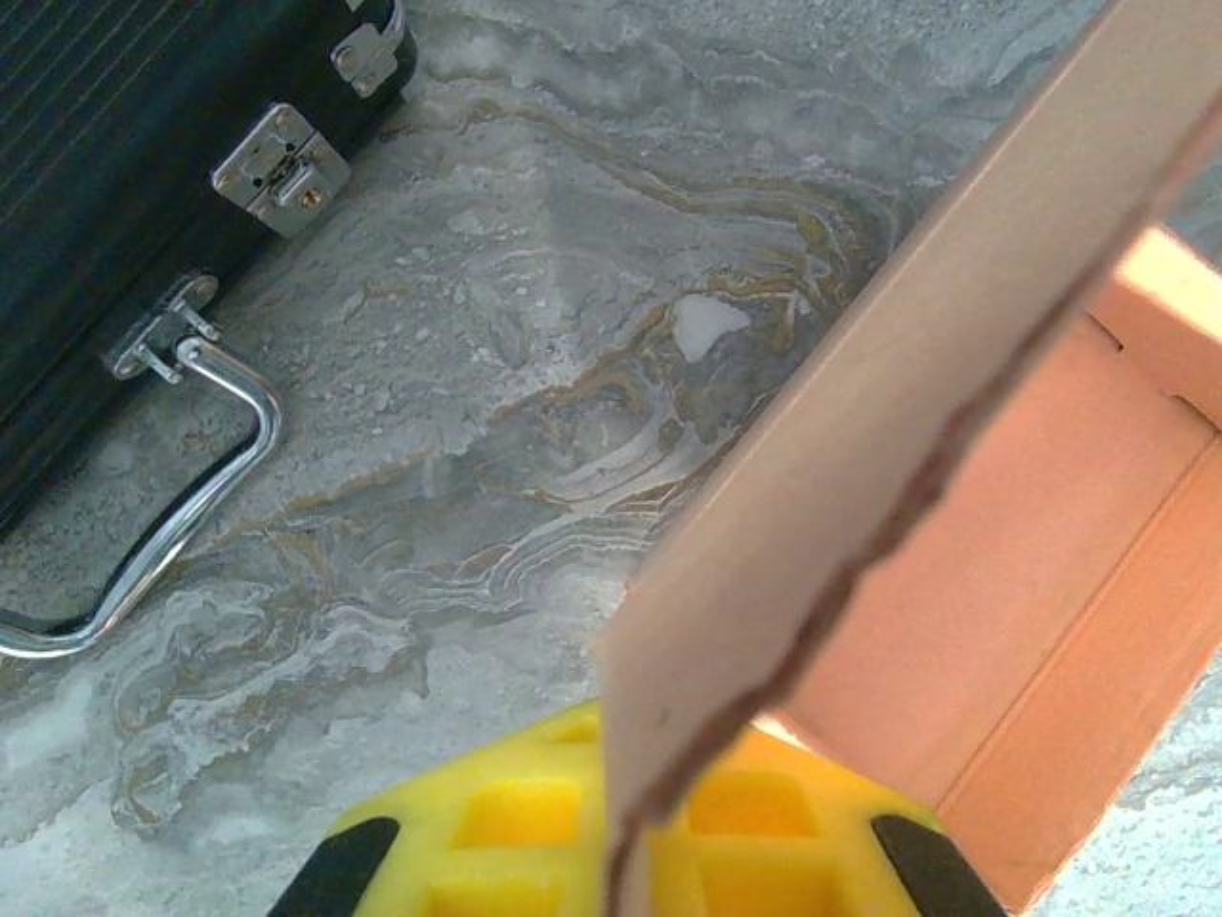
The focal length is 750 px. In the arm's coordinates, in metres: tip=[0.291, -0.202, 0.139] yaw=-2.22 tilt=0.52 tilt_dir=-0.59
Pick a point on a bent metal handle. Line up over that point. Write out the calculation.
Bent metal handle: pixel (27, 639)
Spot straight below the gripper: (646, 611)
Error right in the image ≈ -0.171 m
Error up in the image ≈ -0.005 m
Image right, in the arm's axes = (cos(yaw), sin(yaw)) = (cos(-2.22), sin(-2.22)) = (-0.605, -0.797)
Image up, in the arm's axes = (-sin(yaw), cos(yaw)) = (0.797, -0.605)
Move = error right · image right + error up · image up = -0.171 · (-0.605, -0.797) + (-0.005) · (0.797, -0.605) = (0.099, 0.139) m
Target = tip + move = (0.291, -0.202) + (0.099, 0.139) = (0.390, -0.063) m
Distance to move = √(0.099² + 0.139²) = 0.171 m
Lined up already (within 0.02 m)? 0.171 ≥ 0.02, so no
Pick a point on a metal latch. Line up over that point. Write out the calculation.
Metal latch: pixel (281, 172)
Spot straight below the gripper: (646, 611)
Error right in the image ≈ -0.090 m
Error up in the image ≈ 0.114 m
Image right, in the arm's axes = (cos(yaw), sin(yaw)) = (cos(-2.22), sin(-2.22)) = (-0.605, -0.797)
Image up, in the arm's axes = (-sin(yaw), cos(yaw)) = (0.797, -0.605)
Move = error right · image right + error up · image up = -0.090 · (-0.605, -0.797) + 0.114 · (0.797, -0.605) = (0.145, 0.003) m
Target = tip + move = (0.291, -0.202) + (0.145, 0.003) = (0.436, -0.199) m
Distance to move = √(0.145² + 0.003²) = 0.145 m
Lined up already (within 0.02 m)? 0.145 ≥ 0.02, so no
